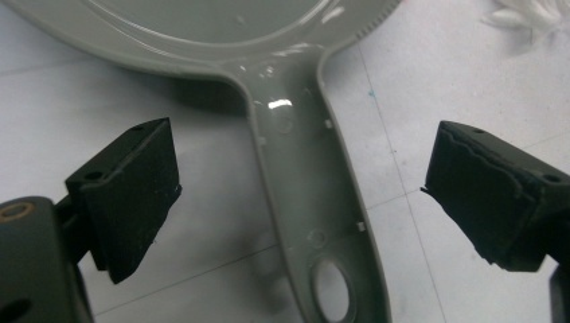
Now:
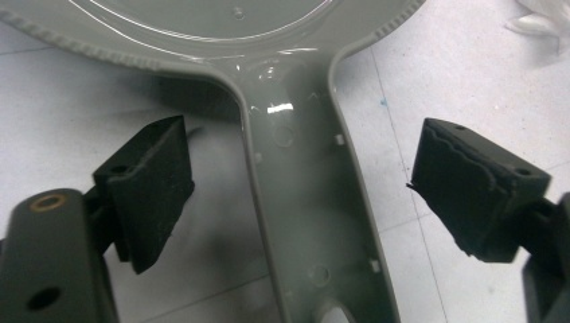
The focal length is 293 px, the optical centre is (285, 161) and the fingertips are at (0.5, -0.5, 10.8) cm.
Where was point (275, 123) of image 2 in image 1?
[275, 113]
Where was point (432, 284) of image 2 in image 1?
[419, 251]
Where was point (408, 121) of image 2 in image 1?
[393, 110]
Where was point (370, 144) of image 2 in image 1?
[360, 131]
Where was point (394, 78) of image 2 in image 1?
[380, 72]
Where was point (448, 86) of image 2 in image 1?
[429, 77]
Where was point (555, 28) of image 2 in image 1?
[526, 20]
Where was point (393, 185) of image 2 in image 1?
[382, 166]
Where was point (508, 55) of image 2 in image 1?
[484, 47]
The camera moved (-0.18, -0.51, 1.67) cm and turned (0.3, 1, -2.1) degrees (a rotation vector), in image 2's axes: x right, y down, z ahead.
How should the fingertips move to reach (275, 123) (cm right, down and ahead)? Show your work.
Match in image 1: (275, 113)
Lens distortion: small
With the camera's turn undone = (275, 113) rotated by (-0.3, -1, 2.1) degrees = (272, 114)
Shift in y = 114 - 123 = -9 px, too small to triangulate
Depth by eye ≈ 8.6 cm
Right of the camera = (x - centre x) × depth / focal length = (275 - 285) × 8.6 / 293 = -0.3 cm
Down from the camera = (y - centre y) × depth / focal length = (123 - 161) × 8.6 / 293 = -1.1 cm
Offset = (right, down, depth) - fingertips = (-0.3, -1.1, 8.6) - (0.5, -0.5, 10.8) = (-0.8, -0.6, -2.2) cm
Between the fingers? maybe
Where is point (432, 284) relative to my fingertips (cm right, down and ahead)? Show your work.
Match in image 1: (419, 251)
Lens distortion: small
With the camera's turn undone = (419, 251) rotated by (-0.3, -1, 2.1) degrees = (410, 257)
Shift in y = 257 - 284 = -27 px
Pixels from centre = 257 - 161 = 96 px
Depth = (focal length × move down - pixels from centre × move ahead) / shift = (293 × (-0.51) - 96 × 1.67) / (-27) = (-149.43 - 160.32) / (-27) = -309.75 / (-27) = 11.5 cm
Right of the camera = (x - centre x) × depth / focal length = (432 - 285) × 11.5 / 293 = 5.8 cm
Down from the camera = (y - centre y) × depth / focal length = (284 - 161) × 11.5 / 293 = 4.8 cm
Offset = (right, down, depth) - fingertips = (5.8, 4.8, 11.5) - (0.5, -0.5, 10.8) = (5.3, 5.3, 0.7) cm
Between the fingers? no
